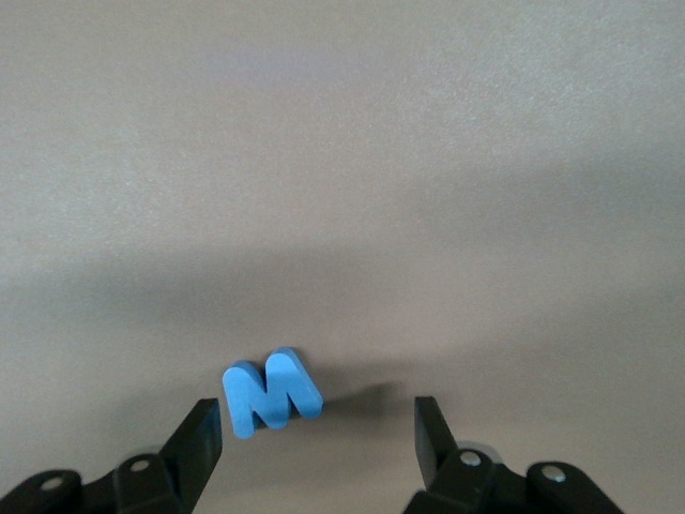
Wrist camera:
the blue letter offset left or right of the fingertips = Left 2.8 cm
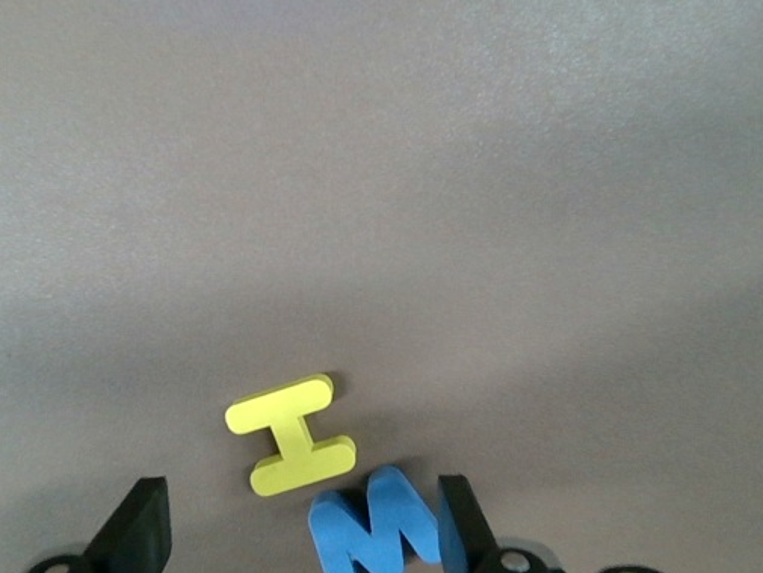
the blue letter offset left or right of the fingertips = Right 2.8 cm
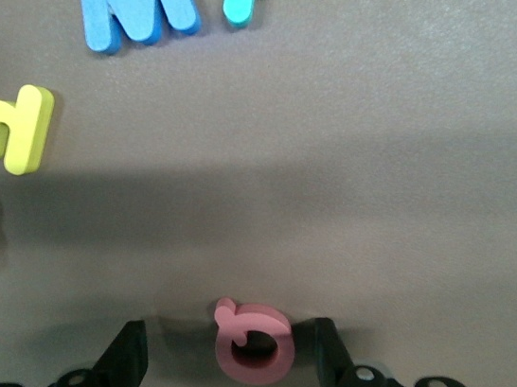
the blue letter at (x=134, y=2) offset left or right of the fingertips = Left 2.8 cm
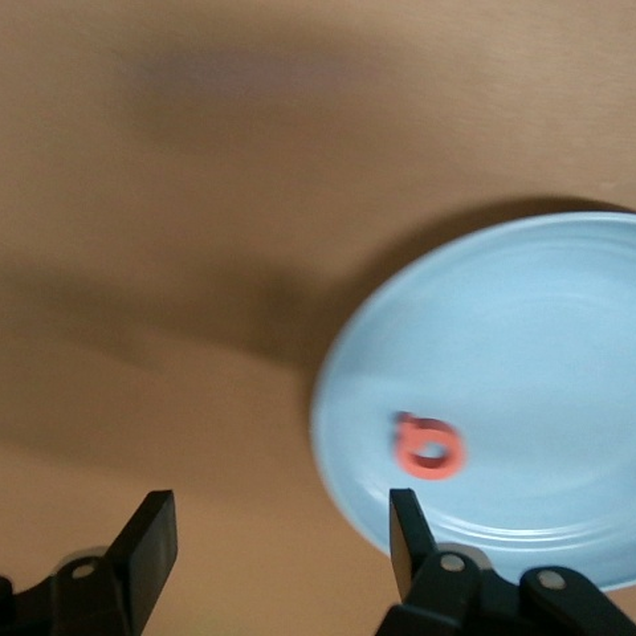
the blue plate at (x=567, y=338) offset left or right of the fingertips = Right 11.6 cm
